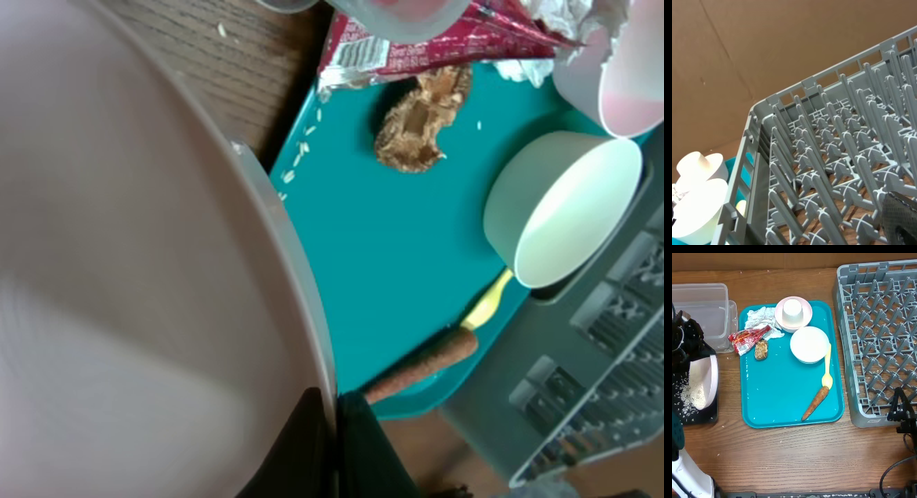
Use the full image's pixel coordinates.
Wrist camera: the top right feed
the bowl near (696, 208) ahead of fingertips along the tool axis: 20.7 cm
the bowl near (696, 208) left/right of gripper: left
